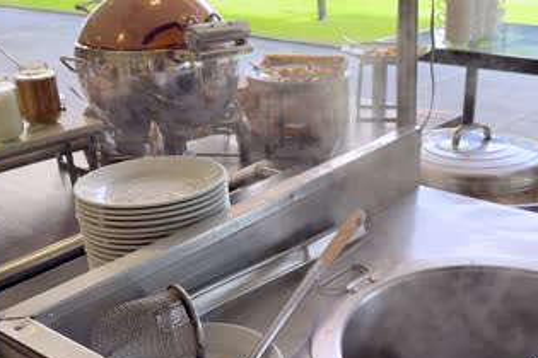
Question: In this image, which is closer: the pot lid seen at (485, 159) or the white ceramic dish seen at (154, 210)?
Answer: The white ceramic dish is closest.

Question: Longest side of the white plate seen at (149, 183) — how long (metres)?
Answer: Roughly 0.256 m.

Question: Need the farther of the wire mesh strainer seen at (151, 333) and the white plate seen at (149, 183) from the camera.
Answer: It's the white plate.

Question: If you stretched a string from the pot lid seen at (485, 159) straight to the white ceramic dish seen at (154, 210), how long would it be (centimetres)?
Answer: I'd say 106.3 cm.

